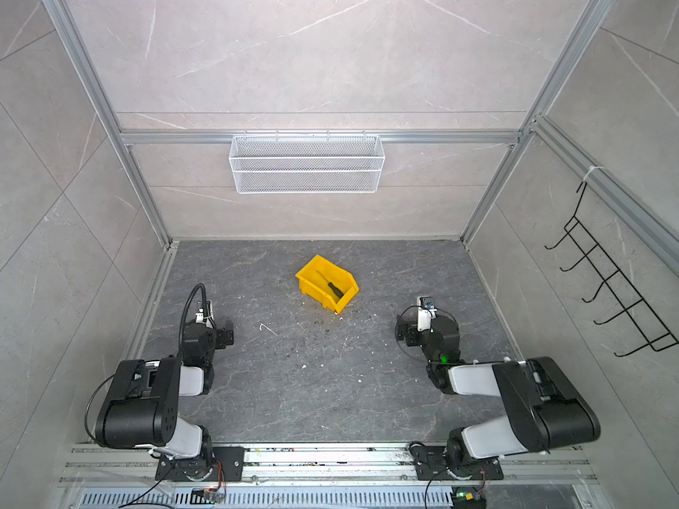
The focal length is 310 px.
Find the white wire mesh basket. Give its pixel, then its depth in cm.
(250, 156), 94.2 cm
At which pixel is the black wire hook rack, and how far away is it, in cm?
(657, 337), 59.3 cm
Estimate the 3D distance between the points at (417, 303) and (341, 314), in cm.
25.6
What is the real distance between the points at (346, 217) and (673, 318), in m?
0.854
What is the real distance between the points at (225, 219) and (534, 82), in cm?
103.0
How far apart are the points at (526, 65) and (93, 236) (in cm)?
122.5
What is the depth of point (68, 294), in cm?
76.3
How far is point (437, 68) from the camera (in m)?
0.817
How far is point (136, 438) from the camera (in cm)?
44.0
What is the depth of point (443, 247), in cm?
122.2
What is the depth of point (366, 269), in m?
1.143
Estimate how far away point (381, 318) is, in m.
1.014
